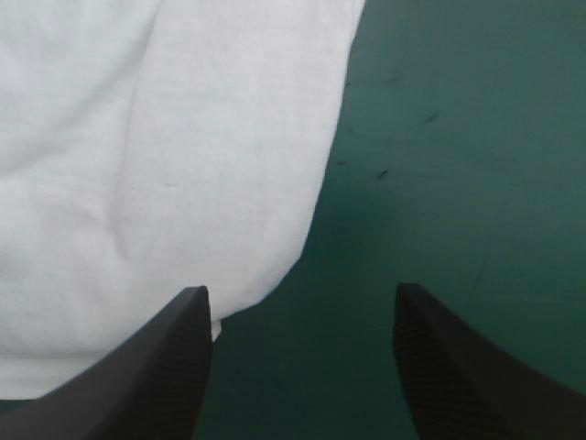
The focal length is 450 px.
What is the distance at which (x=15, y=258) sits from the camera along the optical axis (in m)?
0.20

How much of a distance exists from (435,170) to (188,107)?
0.11 metres

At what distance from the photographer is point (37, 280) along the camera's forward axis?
7.93 inches

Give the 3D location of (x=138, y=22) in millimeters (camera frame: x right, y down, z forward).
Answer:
(-61, -71, 183)

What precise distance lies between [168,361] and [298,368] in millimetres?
137

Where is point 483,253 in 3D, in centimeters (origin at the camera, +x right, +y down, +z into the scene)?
(8.7, 2.5, 20.6)

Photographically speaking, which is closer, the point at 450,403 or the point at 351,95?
the point at 450,403

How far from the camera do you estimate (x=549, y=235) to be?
0.671ft

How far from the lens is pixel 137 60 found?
7.25 inches

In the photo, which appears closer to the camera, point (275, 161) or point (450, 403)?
point (450, 403)

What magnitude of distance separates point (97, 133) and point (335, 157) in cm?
10.1

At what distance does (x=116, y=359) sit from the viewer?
0.275 feet

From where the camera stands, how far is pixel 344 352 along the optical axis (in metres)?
0.21

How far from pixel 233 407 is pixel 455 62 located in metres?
0.19

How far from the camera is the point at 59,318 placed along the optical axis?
20.4cm

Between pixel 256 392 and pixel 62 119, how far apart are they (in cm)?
15.0

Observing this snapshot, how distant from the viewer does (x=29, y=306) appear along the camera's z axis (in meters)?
0.20

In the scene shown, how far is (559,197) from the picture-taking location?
0.664 feet

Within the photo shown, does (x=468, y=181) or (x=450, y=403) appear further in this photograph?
(x=468, y=181)

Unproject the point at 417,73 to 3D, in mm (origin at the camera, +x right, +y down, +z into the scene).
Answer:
(54, -54, 196)

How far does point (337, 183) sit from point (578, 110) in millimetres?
108
